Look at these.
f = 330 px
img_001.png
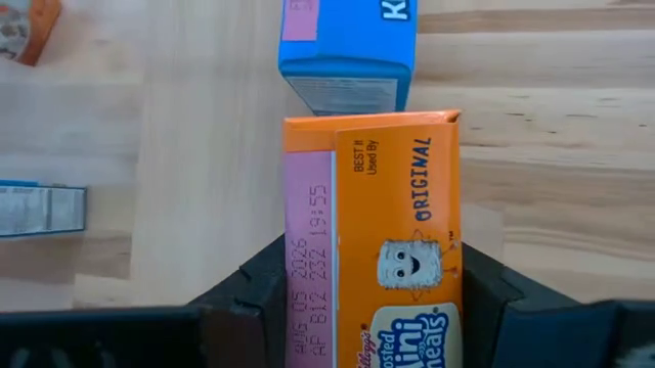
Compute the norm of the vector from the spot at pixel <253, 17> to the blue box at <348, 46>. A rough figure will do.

17 cm

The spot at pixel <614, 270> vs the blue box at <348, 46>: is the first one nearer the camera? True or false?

false

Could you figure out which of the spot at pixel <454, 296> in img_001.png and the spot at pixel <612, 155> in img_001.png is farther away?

the spot at pixel <612, 155> in img_001.png

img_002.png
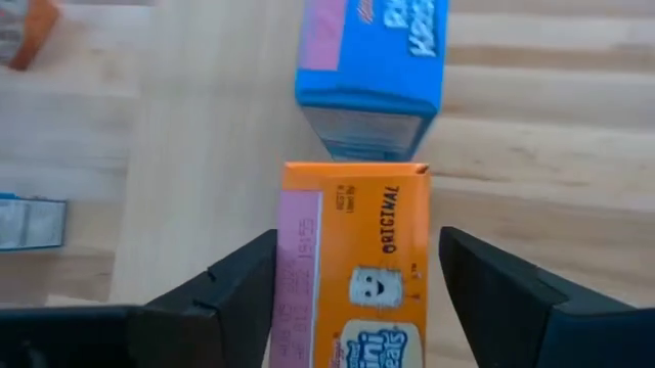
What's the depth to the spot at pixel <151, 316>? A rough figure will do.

4 cm

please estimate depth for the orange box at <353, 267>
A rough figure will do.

9 cm

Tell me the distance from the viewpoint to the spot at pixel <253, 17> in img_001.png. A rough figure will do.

24 cm

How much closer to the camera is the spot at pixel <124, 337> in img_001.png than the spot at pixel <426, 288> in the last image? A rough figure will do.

5 cm

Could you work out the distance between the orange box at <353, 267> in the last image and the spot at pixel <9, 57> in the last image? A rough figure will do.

39 cm

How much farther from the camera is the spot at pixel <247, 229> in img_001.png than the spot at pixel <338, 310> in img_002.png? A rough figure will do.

15 cm

